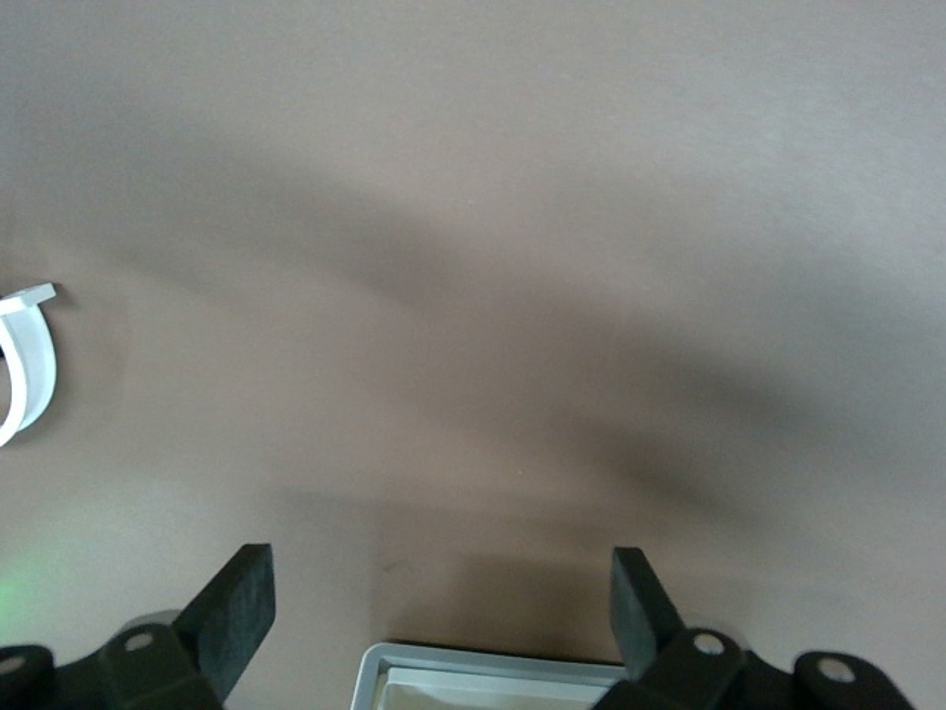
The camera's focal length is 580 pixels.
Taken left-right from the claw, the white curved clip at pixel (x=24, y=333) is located 24.2 centimeters to the left.
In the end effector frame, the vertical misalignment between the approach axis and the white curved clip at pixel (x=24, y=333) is 6.4 centimeters up.
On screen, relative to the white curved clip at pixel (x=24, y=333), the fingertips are lower.
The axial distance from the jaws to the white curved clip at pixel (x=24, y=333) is 15.7 centimeters.
